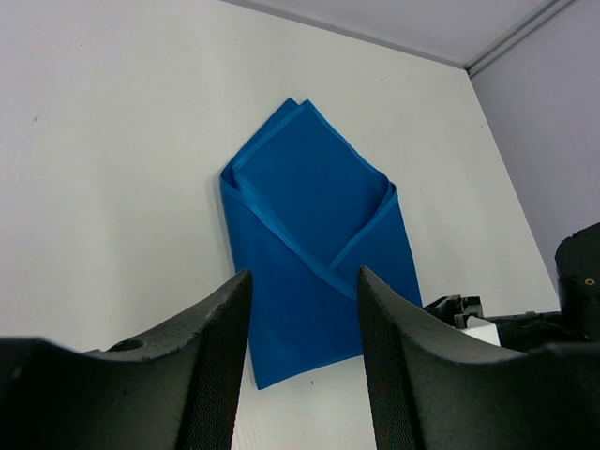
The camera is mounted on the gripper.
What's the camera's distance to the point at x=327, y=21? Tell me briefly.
About 591 mm.
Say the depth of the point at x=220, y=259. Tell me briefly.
Close to 368 mm.
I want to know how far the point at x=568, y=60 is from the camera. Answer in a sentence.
The point at x=568, y=60 sits about 690 mm away.
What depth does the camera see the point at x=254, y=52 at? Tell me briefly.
Looks like 485 mm.
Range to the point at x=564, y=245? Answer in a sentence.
Its depth is about 231 mm.
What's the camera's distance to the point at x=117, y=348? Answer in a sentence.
It's roughly 74 mm from the lens.
